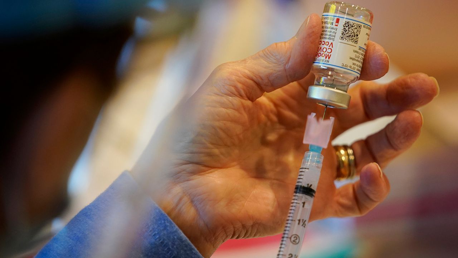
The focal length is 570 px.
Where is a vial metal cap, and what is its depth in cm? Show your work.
Pixel: (329, 96)
Edges: (308, 91), (349, 102)
Size in the image = √((349 − 308)² + (102 − 91)²) = 42 px
Real size ≈ 2.0 cm
Depth = focal length × real size / size in the image = 570 × 2.0 / 42 = 27.1 cm
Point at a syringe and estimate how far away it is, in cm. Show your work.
Pixel: (301, 204)
Edges: (286, 257), (317, 146)
Size in the image = √((317 − 286)² + (257 − 146)²) = 115 px
Real size ≈ 5.5 cm
Depth = focal length × real size / size in the image = 570 × 5.5 / 115 = 27.3 cm
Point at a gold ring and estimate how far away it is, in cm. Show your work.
Pixel: (345, 162)
Edges: (343, 145), (347, 178)
Size in the image = √((347 − 343)² + (178 − 145)²) = 33 px
Real size ≈ 1.9 cm
Depth = focal length × real size / size in the image = 570 × 1.9 / 33 = 32.8 cm
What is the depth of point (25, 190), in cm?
30.9
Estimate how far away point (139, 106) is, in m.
0.34
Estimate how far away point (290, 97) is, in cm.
31.8
